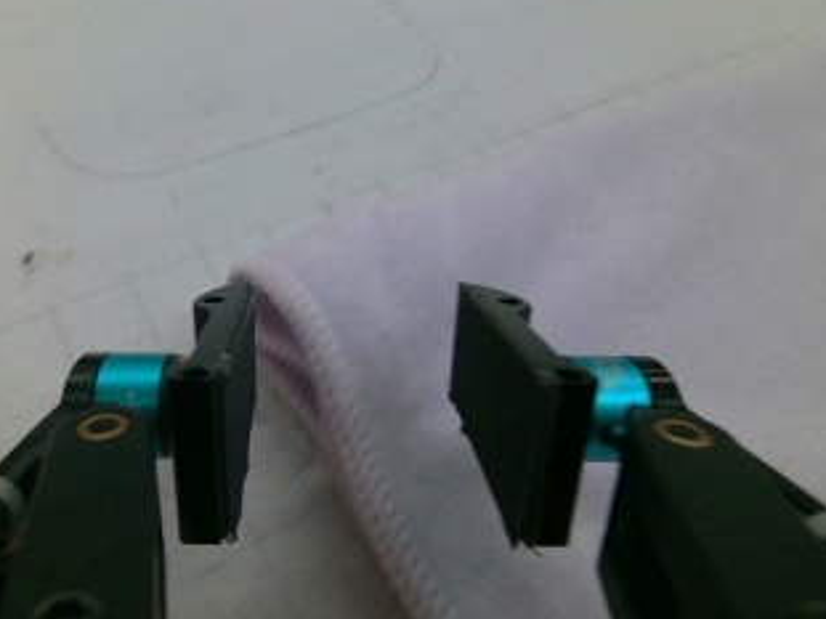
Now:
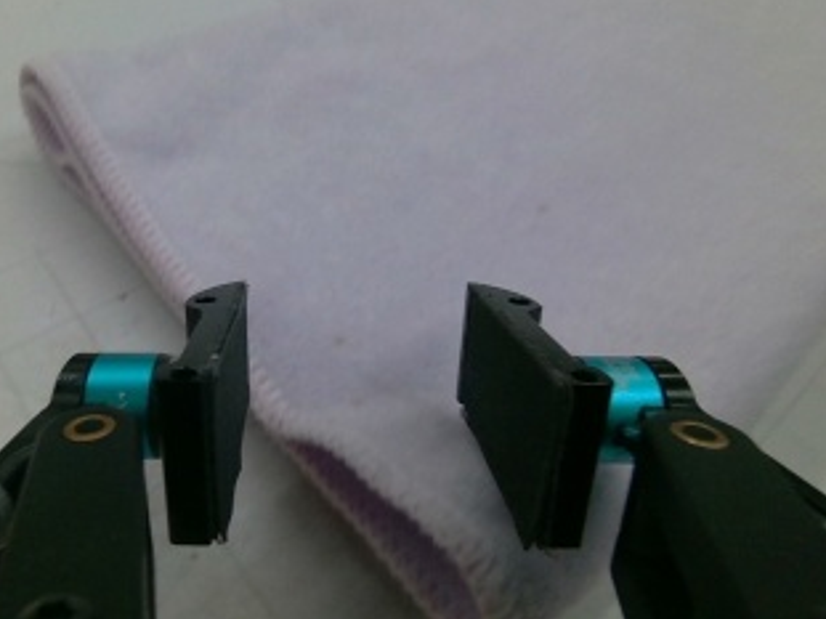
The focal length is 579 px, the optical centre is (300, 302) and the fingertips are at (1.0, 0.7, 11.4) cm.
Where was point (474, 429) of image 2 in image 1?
[604, 576]
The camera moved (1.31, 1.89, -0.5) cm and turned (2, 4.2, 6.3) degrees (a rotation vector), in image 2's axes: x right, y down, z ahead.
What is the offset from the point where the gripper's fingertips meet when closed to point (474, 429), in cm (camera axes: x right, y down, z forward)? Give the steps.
Same point in image 1: (604, 576)
Lens distortion: small
With the camera's turn undone = (604, 576) rotated by (-2, -4.2, -6.3) degrees = (584, 558)
Parallax in y = 558 - 429 = 129 px
Pixels from centre = 558 - 302 = 256 px
Depth = (focal length * move down - pixels from centre * move ahead) / parallax = (579 * 1.89 - 256 * (-0.5)) / 129 = (1094.31 - (-128)) / 129 = 1222.31 / 129 = 9.5 cm
Right of the camera = (x - centre x) * depth / focal length = (474 - 300) * 9.5 / 579 = 2.9 cm
Down from the camera = (y - centre y) * depth / focal length = (429 - 302) * 9.5 / 579 = 2.1 cm
Offset = (right, down, depth) - fingertips = (2.9, 2.1, 9.5) - (1.0, 0.7, 11.4) = (1.9, 1.4, -1.9) cm
If I closed now, would that point be between the fingertips? yes
